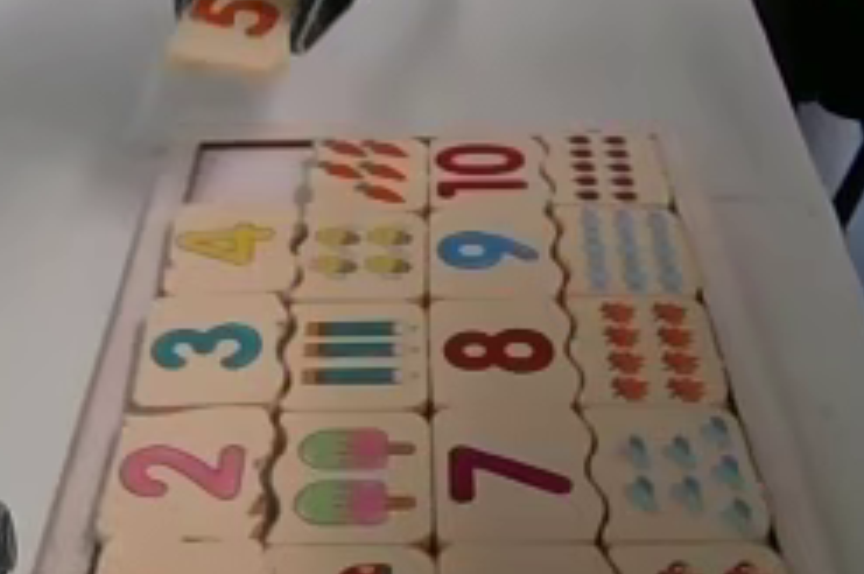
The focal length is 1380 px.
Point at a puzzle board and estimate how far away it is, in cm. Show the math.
Position in the image: (435, 512)
Edges: (71, 465), (799, 465)
Size in the image = 799 − 71 = 728 px
Real size ≈ 13.4 cm
Depth = focal length × real size / size in the image = 1380 × 13.4 / 728 = 25.4 cm
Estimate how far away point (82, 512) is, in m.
0.25
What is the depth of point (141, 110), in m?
0.38
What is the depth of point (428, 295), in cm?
29.6
